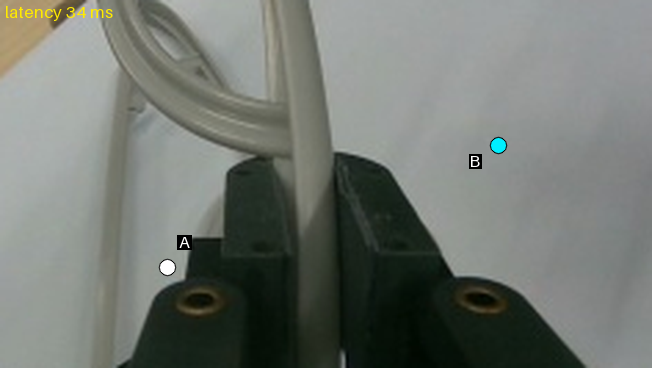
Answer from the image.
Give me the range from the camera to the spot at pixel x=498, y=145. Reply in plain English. It's roughly 0.400 metres from the lens.
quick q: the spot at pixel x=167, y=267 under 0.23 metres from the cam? no
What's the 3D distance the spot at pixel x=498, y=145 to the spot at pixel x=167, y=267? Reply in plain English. Roughly 0.222 metres.
